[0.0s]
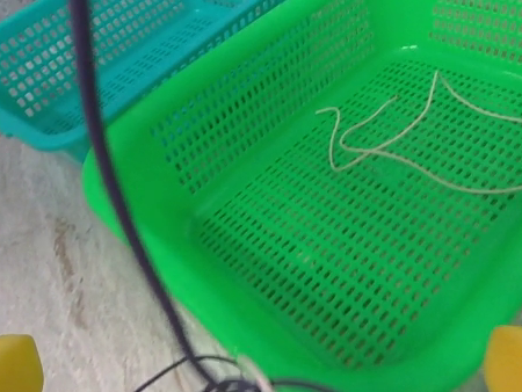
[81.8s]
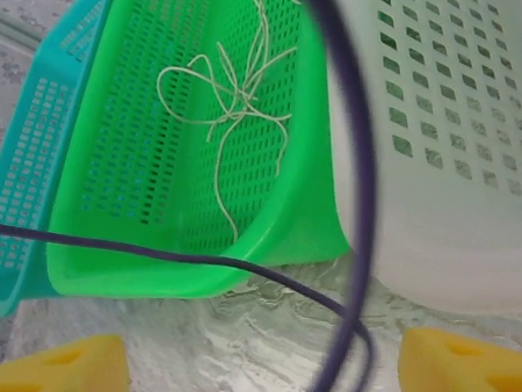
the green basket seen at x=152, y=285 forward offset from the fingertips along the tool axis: 9.8 cm
